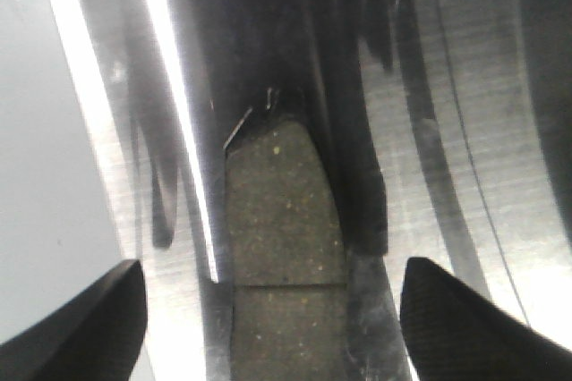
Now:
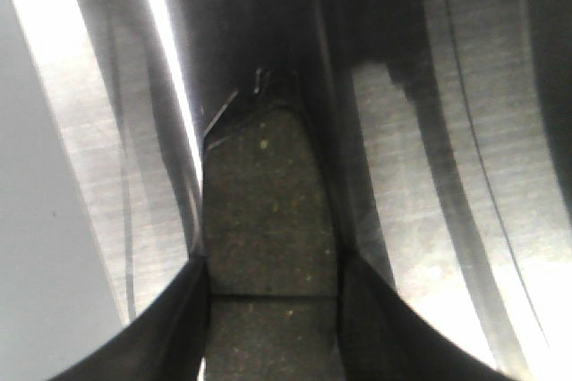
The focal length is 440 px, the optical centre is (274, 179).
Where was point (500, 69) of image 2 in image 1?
[496, 96]
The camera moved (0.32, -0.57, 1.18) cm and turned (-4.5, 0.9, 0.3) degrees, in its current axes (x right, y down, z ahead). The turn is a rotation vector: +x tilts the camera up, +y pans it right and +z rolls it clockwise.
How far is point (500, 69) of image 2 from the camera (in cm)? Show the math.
In image 1: (496, 96)
Lens distortion: small
Without the rotation = (496, 96) rotated by (4.5, -0.9, -0.3) degrees = (491, 59)
Shift in y = 59 - 69 = -10 px
Pixels from centre = 59 - 179 = -120 px
Depth = (focal length * move down - pixels from centre * move ahead) / shift = (440 * (-0.57) - (-120) * 1.18) / (-10) = (-250.8 - (-141.6)) / (-10) = -109.2 / (-10) = 10.9 cm
